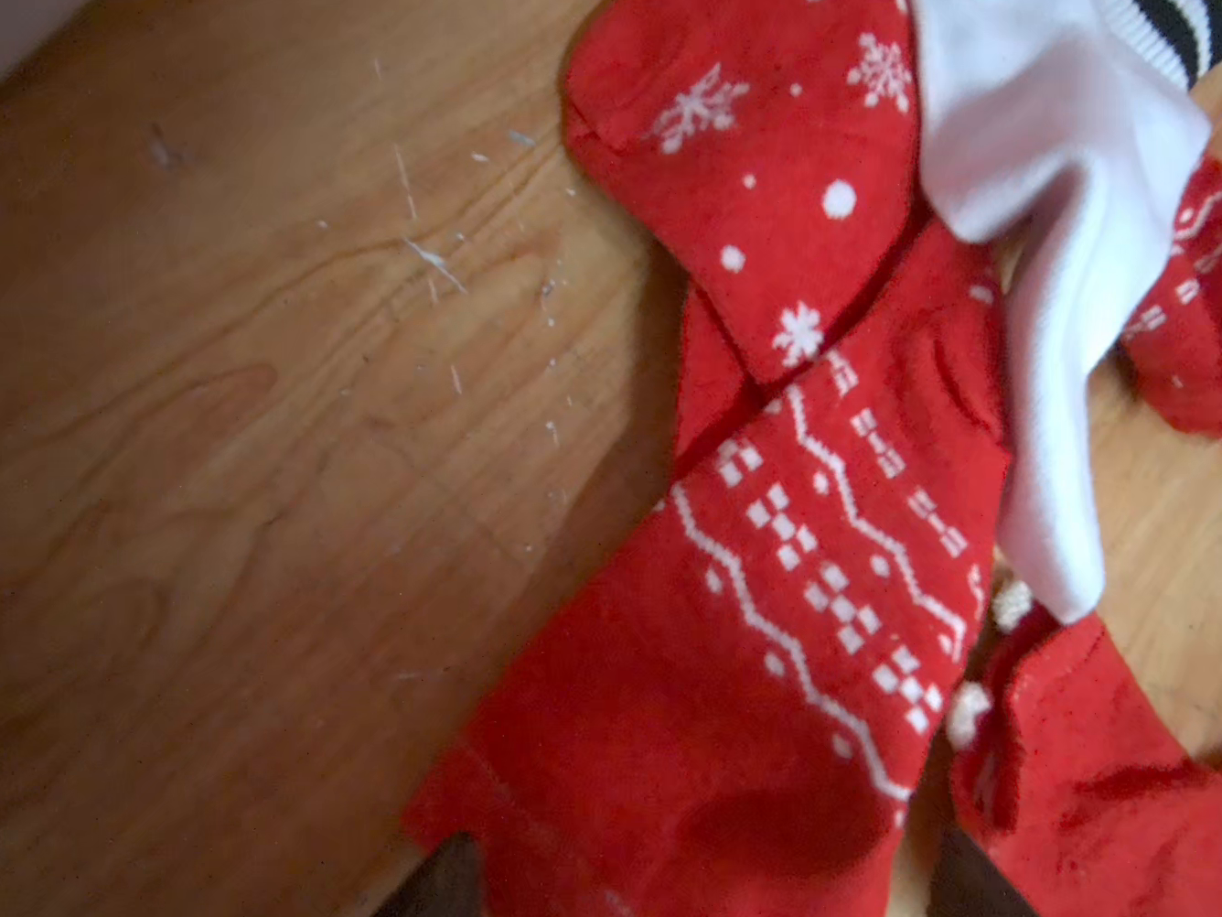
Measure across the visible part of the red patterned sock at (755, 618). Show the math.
Actual span ≈ 6.1 cm
Endpoints: (647, 520), (920, 768)
Span in the image = √((920 - 647)² + (768 - 520)²) = 369 px
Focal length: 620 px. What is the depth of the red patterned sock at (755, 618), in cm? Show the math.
Depth = focal length · actual span / span in the image = 620 · 6.1 / 369 = 10.2 cm
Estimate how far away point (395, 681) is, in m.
0.108
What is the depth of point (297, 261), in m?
0.108
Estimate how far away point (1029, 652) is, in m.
0.145
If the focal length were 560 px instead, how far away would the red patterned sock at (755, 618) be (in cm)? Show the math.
Depth = focal length · actual span / span in the image = 560 · 6.1 / 369 = 9.3 cm
